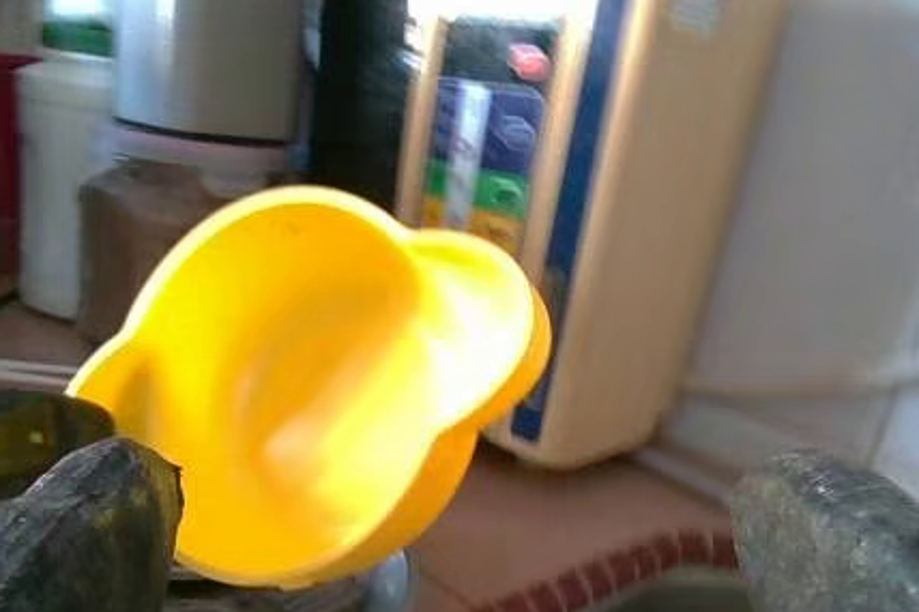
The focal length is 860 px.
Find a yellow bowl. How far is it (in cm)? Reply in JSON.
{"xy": [316, 355], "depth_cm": 28.5}
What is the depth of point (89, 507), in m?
0.078
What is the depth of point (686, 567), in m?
0.427
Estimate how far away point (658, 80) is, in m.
0.385
